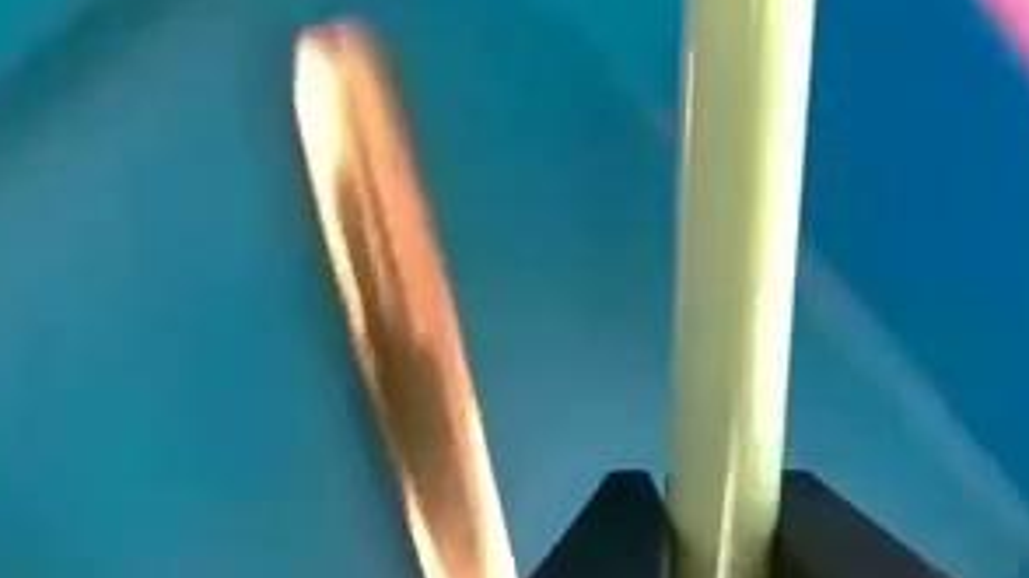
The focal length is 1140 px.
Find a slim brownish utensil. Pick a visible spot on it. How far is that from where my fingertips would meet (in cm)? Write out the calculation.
Where the fingertips would meet: pixel (733, 532), depth ≈ 10.9 cm
Slim brownish utensil: pixel (383, 243), depth ≈ 15.6 cm
Forward = object depth − fingertip depth = 15.6 − 10.9 = 4.7 cm
Right of the fingertips ≈ -4.3 cm
Down from the fingertips ≈ -3.1 cm
Straight-line distance = √(forward² + right² + down²) = √(4.7² + (-4.3)² + (-3.1)²) = 7.1 cm
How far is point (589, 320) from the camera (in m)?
0.171
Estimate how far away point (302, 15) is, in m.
0.153
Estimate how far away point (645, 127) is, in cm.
17.3
